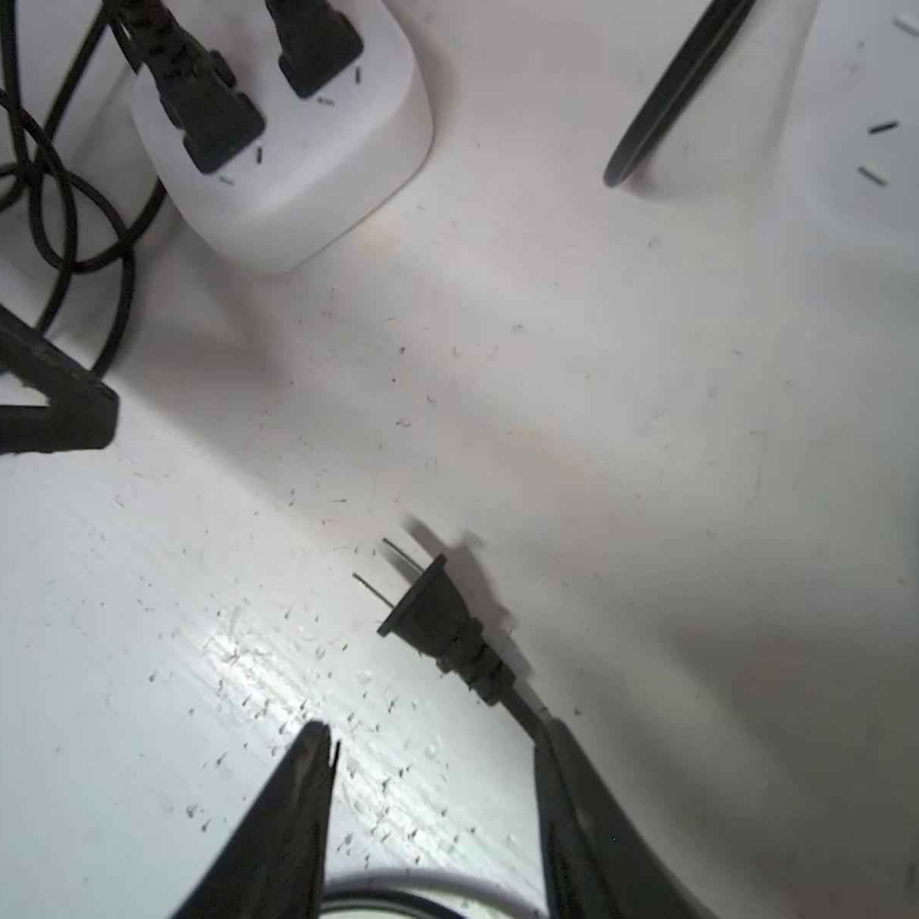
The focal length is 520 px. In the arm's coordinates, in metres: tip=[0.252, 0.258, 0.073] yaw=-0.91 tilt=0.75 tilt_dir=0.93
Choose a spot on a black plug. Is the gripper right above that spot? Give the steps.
Black plug: at (322, 43)
Going straight down, the gripper lands at: (482, 697)
Offset right in the picture ≈ -0.042 m
Offset up in the picture ≈ 0.186 m
Picture right, in the arm's axes = (cos(yaw), sin(yaw)) = (cos(-0.91), sin(-0.91)) = (0.614, -0.790)
Picture up, in the arm's axes = (-sin(yaw), cos(yaw)) = (0.790, 0.614)
Move = offset right × picture right + offset up × picture up = -0.042 × (0.614, -0.790) + 0.186 × (0.790, 0.614) = (0.121, 0.147) m
Goal = tip + move = (0.252, 0.258) + (0.121, 0.147) = (0.373, 0.405) m
Length of the move = √(0.121² + 0.147²) = 0.190 m
Lined up (within 0.02 m)? 0.190 ≥ 0.02, so no
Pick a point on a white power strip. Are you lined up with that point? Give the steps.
White power strip: at (342, 145)
Going straight down, the gripper lands at: (482, 697)
Offset right in the picture ≈ -0.039 m
Offset up in the picture ≈ 0.160 m
Picture right, in the arm's axes = (cos(yaw), sin(yaw)) = (cos(-0.91), sin(-0.91)) = (0.614, -0.790)
Picture up, in the arm's axes = (-sin(yaw), cos(yaw)) = (0.790, 0.614)
Move = offset right × picture right + offset up × picture up = -0.039 × (0.614, -0.790) + 0.160 × (0.790, 0.614) = (0.102, 0.129) m
Goal = tip + move = (0.252, 0.258) + (0.102, 0.129) = (0.354, 0.387) m
Length of the move = √(0.102² + 0.129²) = 0.164 m
Lined up (within 0.02 m)? 0.164 ≥ 0.02, so no
